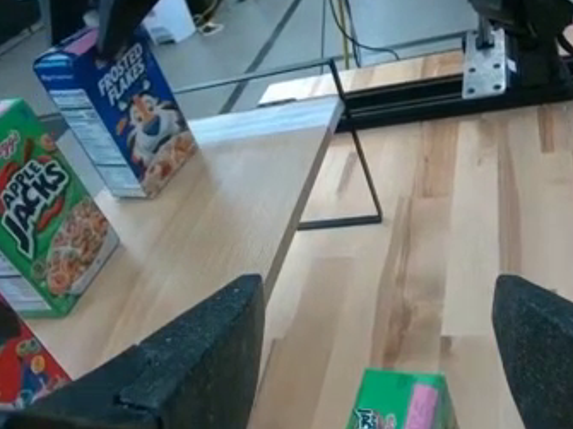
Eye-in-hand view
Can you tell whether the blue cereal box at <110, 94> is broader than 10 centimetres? no
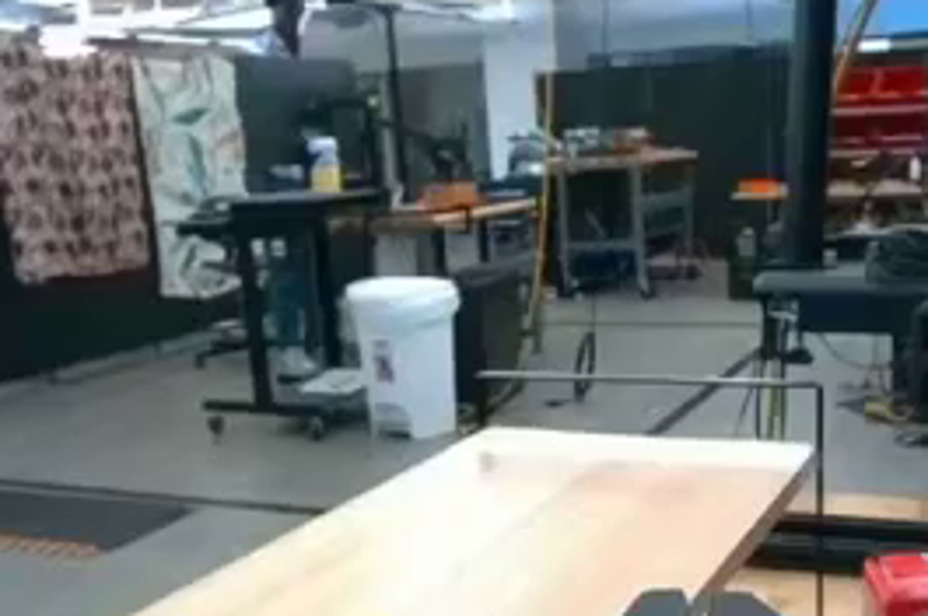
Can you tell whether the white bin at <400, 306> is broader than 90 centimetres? no
